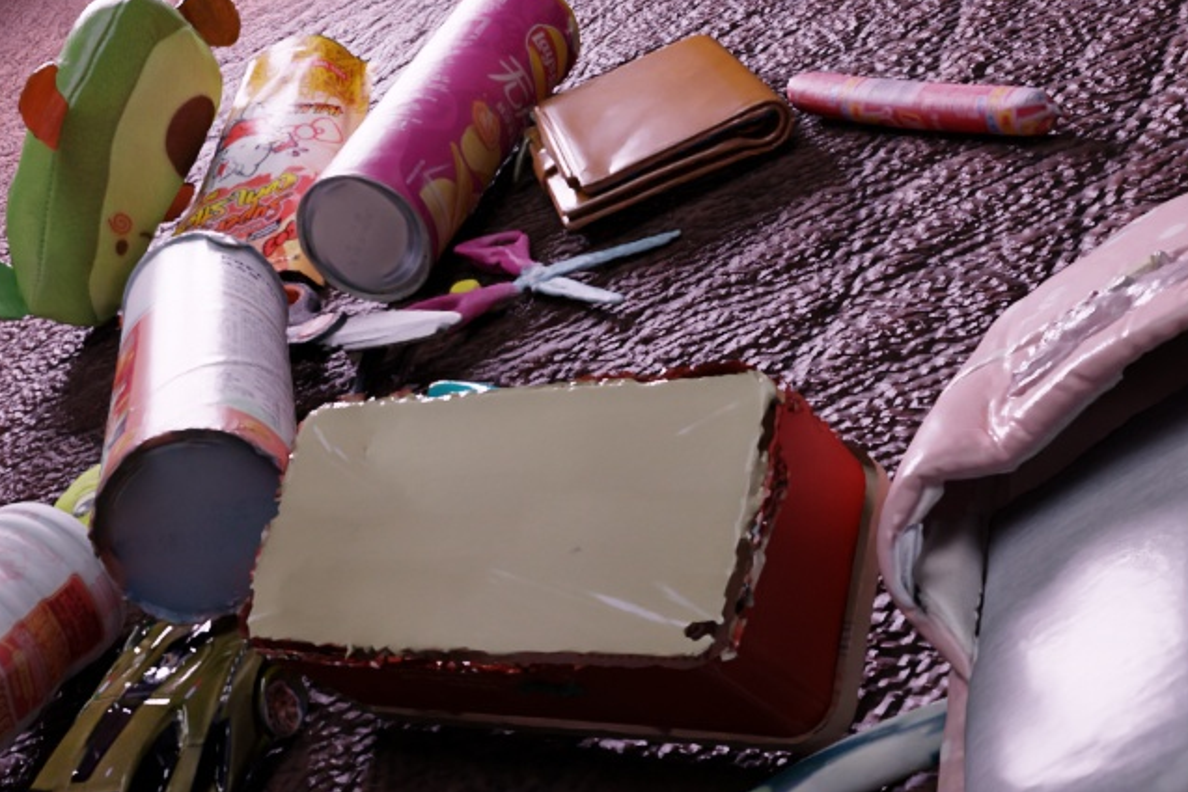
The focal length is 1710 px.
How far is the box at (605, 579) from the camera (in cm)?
47.1
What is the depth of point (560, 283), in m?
0.726
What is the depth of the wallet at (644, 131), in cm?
78.0
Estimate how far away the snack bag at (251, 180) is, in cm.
94.9
